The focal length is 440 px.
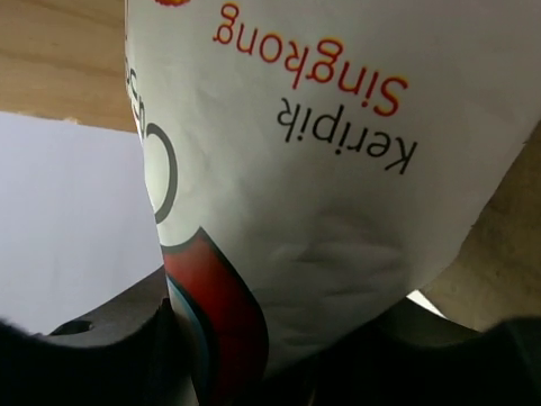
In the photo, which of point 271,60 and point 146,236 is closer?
point 271,60

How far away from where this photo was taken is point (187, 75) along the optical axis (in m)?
0.069

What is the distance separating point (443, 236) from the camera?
77 mm

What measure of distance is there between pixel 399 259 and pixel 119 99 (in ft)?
0.487

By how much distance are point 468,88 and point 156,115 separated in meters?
0.050

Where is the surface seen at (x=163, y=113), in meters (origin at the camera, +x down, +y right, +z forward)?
(-0.015, -0.018, 0.074)

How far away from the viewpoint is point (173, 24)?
68 millimetres

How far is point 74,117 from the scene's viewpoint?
0.597 feet

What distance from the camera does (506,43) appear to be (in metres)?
0.061

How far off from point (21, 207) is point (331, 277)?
0.663m

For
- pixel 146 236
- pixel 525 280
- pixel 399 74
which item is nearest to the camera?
pixel 399 74

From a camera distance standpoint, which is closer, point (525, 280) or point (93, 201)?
point (525, 280)

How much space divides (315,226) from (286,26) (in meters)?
0.031

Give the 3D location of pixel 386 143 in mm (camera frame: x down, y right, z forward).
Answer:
(-9, 17, 65)

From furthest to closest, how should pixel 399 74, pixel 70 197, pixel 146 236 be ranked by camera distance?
pixel 146 236 → pixel 70 197 → pixel 399 74

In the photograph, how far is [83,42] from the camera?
0.547 feet

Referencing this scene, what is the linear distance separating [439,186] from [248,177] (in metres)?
0.031

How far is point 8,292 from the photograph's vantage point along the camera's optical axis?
68.2cm

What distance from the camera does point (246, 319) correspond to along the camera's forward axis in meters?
0.079

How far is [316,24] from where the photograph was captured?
0.059m

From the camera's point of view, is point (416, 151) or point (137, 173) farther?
point (137, 173)

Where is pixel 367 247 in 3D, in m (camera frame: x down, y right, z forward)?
(0.007, 0.016, 0.073)

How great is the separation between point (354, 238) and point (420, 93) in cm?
2.5
